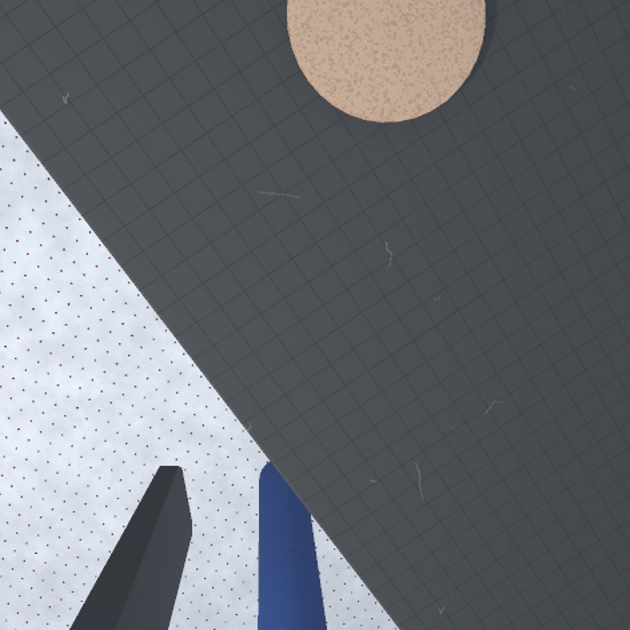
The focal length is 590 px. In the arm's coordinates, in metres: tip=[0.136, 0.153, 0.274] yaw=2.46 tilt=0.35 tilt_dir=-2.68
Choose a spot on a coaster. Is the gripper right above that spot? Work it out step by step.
Coaster: at (386, 19)
Where the gripper would land: (308, 275)
Gap right in the image ~ 0.038 m
Gap up in the image ~ 0.123 m
Image right, in the arm's axes = (cos(yaw), sin(yaw)) = (cos(2.46), sin(2.46)) = (-0.777, 0.630)
Image up, in the arm's axes = (-sin(yaw), cos(yaw)) = (-0.630, -0.777)
Move = gap right * image right + gap up * image up = 0.038 * (-0.777, 0.630) + 0.123 * (-0.630, -0.777) = (-0.107, -0.072) m
New position = tip + move = (0.136, 0.153) + (-0.107, -0.072) = (0.029, 0.081) m
Distance to move = sqrt((-0.107)**2 + (-0.072)**2) = 0.129 m
Lined up (within 0.02 m)? 0.129 >= 0.02, so no
